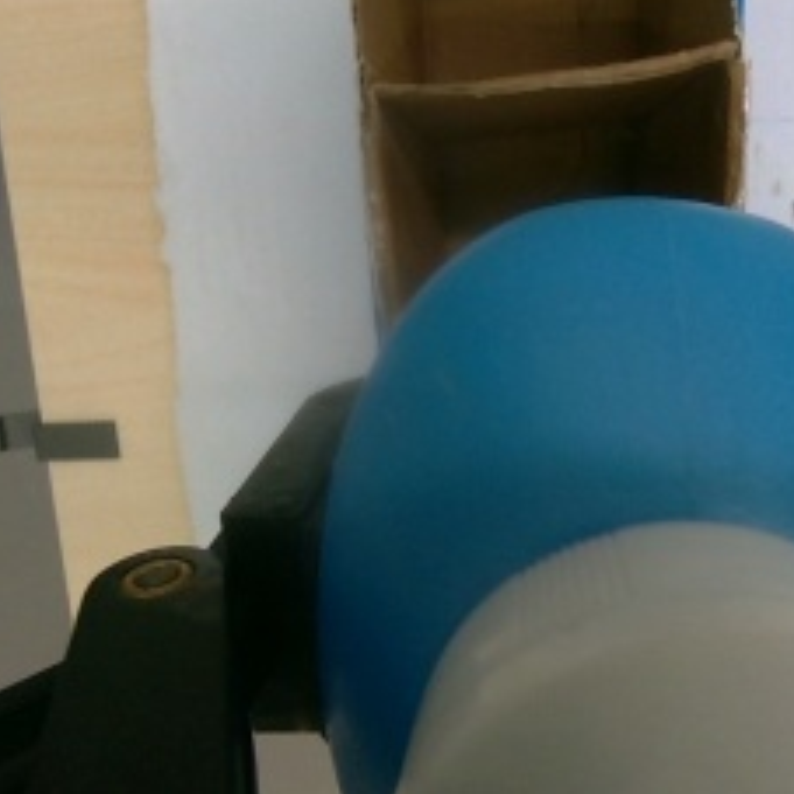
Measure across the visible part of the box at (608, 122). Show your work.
Actual size ≈ 9.9 cm
Opposite edges: (364, 140), (741, 113)
Size in the image = √((741 - 364)² + (140 - 113)²) = 378 px
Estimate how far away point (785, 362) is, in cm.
7.4
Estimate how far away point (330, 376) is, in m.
0.384
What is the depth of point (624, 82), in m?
0.200
